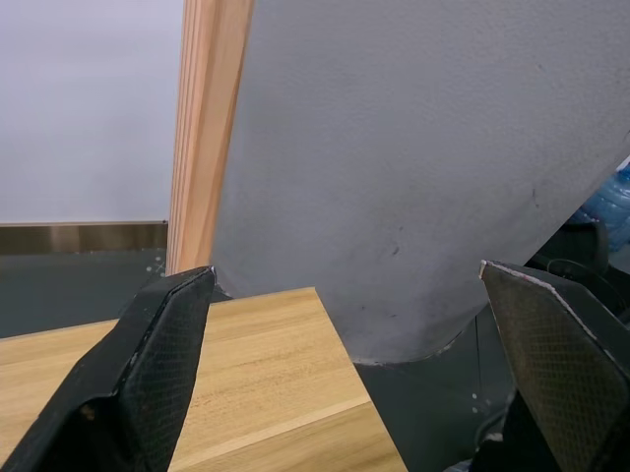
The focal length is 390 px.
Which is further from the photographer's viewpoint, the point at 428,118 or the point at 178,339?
the point at 428,118

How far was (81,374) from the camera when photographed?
62mm

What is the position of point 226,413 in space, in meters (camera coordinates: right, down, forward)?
(-0.055, 0.111, 0.239)

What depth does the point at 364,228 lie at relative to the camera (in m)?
0.601

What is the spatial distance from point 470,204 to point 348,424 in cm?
42.6

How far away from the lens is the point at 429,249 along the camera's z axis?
662 millimetres

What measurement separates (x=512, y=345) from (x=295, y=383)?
20.1cm

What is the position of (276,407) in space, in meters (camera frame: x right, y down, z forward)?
(-0.025, 0.112, 0.250)

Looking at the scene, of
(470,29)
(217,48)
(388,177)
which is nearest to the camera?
(217,48)

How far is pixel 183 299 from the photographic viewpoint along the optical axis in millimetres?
82

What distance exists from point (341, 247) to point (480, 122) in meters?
0.274

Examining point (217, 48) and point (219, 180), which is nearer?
point (217, 48)

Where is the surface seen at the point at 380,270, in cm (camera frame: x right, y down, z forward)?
(11.7, 6.4, 68.6)

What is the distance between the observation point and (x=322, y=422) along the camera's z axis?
0.820 ft

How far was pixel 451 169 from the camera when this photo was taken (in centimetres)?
53.3

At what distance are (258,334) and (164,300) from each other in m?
0.225

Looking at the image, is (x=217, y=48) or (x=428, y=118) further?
(x=428, y=118)

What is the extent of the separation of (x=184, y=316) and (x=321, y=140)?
0.432m

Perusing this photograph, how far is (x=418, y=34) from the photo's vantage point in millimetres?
404

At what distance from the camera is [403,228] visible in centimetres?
61.6

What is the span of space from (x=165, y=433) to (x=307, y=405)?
0.201 m

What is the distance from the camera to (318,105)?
1.491 ft

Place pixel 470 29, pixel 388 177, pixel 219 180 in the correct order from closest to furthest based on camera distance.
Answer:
1. pixel 219 180
2. pixel 470 29
3. pixel 388 177
